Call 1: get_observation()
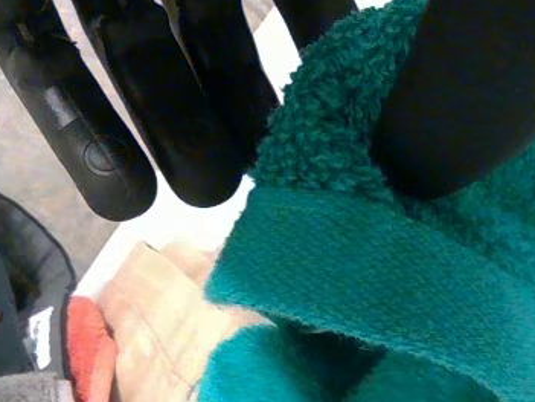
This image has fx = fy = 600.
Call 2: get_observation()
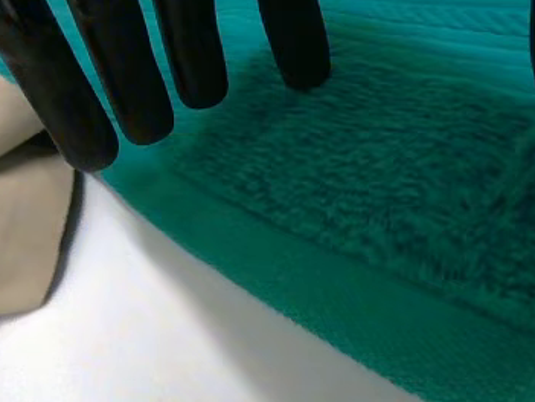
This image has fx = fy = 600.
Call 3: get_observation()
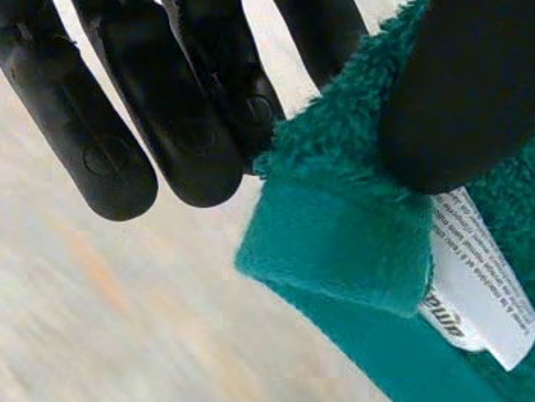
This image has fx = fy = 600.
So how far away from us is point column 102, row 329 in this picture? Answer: Point column 102, row 329 has a depth from the camera of 48.9 centimetres.
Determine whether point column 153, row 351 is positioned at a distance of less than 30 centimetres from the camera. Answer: No.
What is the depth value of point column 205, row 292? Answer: The camera sees point column 205, row 292 at a depth of 49.7 centimetres.
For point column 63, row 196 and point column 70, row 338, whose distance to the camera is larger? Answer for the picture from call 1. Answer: As for point column 63, row 196 and point column 70, row 338, the farther away is point column 63, row 196.
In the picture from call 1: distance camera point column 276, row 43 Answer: The distance between the lens and point column 276, row 43 is 53.6 centimetres.
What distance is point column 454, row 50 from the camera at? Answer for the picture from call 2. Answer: Along the camera's viewing axis, point column 454, row 50 is 15.2 centimetres out.
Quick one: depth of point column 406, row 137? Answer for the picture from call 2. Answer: Point column 406, row 137 has a depth from the camera of 14.3 centimetres.
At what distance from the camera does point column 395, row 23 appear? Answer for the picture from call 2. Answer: The camera is separated from point column 395, row 23 by 16.9 centimetres.
